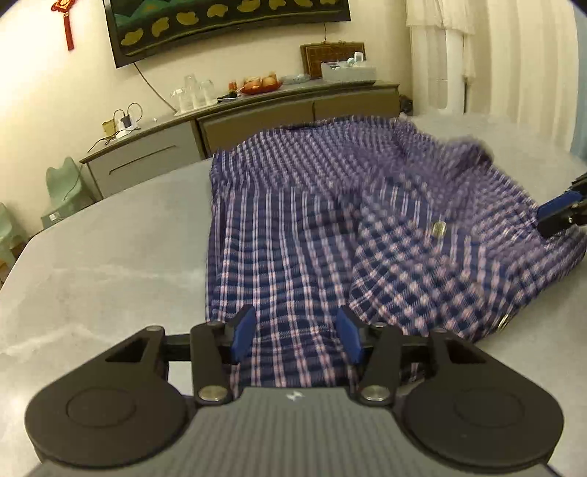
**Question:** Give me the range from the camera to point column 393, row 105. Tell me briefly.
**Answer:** It's 138.5 centimetres away.

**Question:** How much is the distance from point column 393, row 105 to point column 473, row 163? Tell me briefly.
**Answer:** I get 136.5 centimetres.

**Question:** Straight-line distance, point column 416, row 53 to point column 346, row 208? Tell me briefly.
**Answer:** Straight line: 181.4 centimetres.

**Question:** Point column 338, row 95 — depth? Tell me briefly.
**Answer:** It's 128.1 centimetres away.

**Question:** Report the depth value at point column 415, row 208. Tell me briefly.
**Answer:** Approximately 22.8 centimetres.

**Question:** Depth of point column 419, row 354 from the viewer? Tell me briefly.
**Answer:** It's 8.9 centimetres away.

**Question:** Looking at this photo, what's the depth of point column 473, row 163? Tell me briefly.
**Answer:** Depth: 28.7 centimetres.

